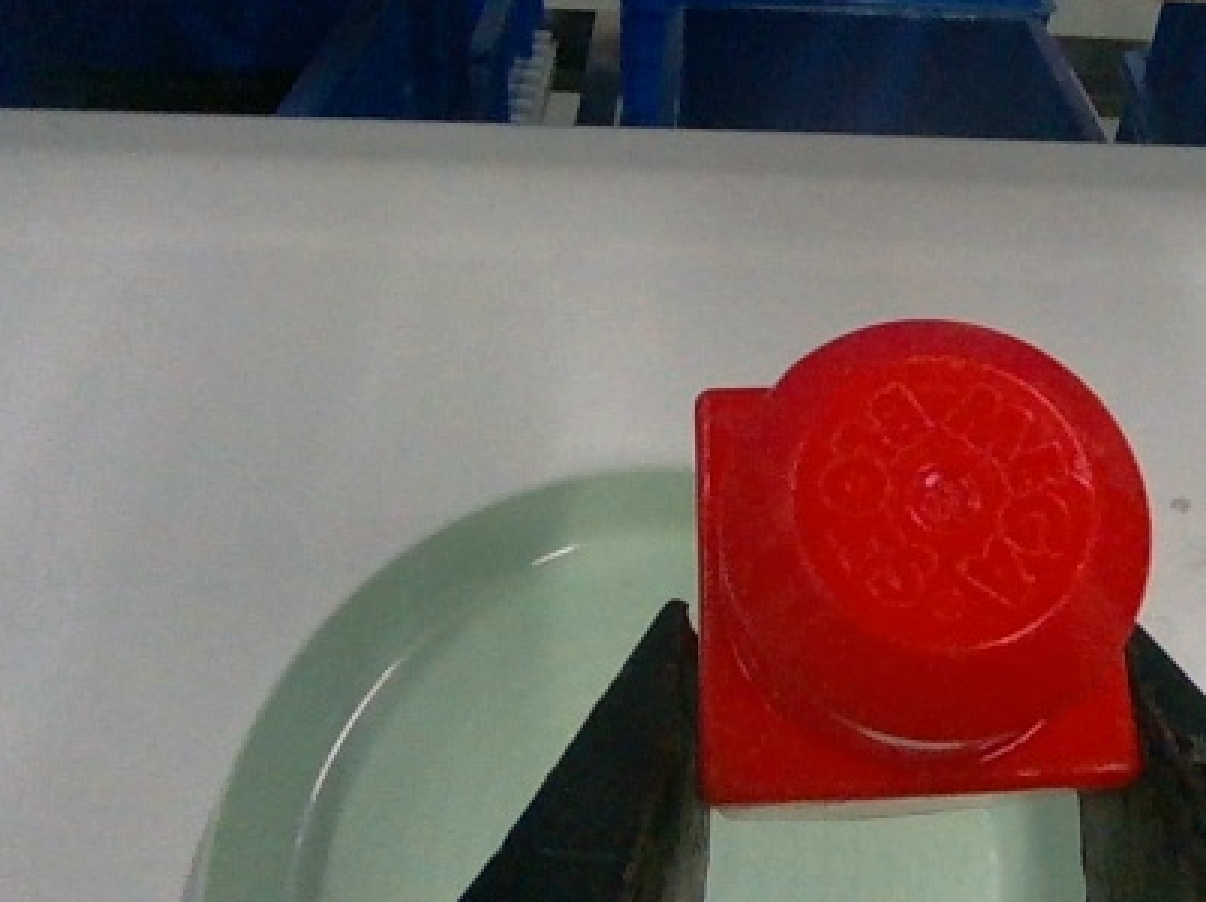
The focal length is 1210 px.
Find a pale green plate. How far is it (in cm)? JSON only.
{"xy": [374, 795], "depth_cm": 25.9}
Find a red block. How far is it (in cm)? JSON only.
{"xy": [915, 563], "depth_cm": 7.4}
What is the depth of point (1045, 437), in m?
0.079
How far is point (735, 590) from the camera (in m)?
0.079
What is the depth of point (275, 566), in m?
0.301
